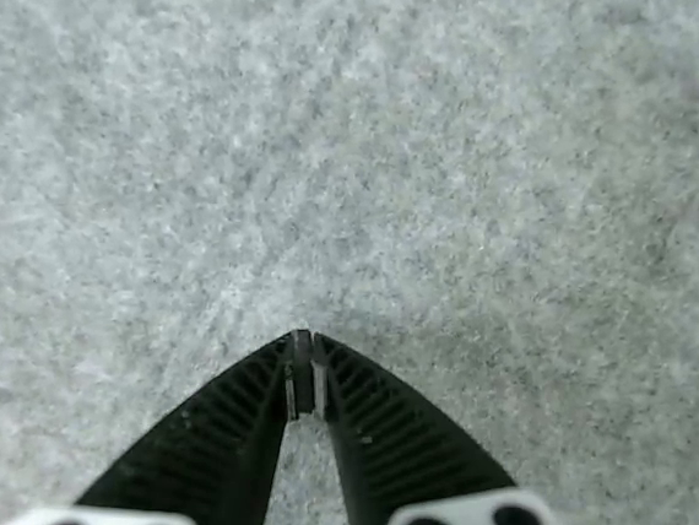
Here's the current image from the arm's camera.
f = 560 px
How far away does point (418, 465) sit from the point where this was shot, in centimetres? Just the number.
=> 8.8
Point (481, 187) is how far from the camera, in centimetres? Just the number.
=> 13.1
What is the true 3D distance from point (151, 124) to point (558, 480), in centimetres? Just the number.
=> 12.8
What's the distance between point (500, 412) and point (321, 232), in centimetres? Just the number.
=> 6.0
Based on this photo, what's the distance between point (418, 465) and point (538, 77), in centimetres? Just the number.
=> 9.1
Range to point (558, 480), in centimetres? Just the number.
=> 13.6
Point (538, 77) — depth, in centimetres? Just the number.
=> 12.9
